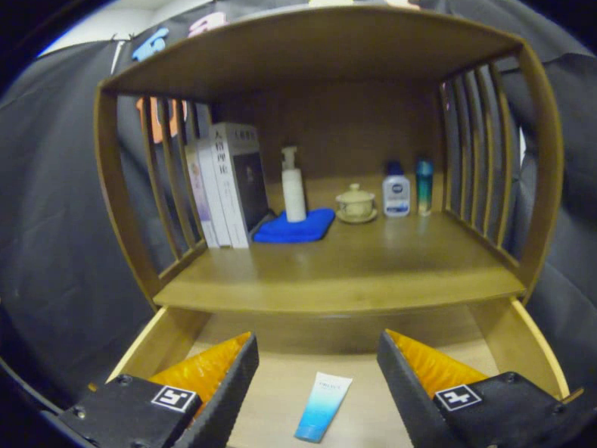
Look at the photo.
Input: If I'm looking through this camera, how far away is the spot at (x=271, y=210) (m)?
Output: 0.584 metres
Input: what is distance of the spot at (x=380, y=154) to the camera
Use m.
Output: 0.490 metres
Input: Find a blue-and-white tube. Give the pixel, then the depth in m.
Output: (x=323, y=406), 0.214 metres
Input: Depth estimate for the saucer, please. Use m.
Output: 0.484 metres
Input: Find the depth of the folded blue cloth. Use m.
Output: 0.476 metres
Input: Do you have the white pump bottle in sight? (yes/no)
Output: yes
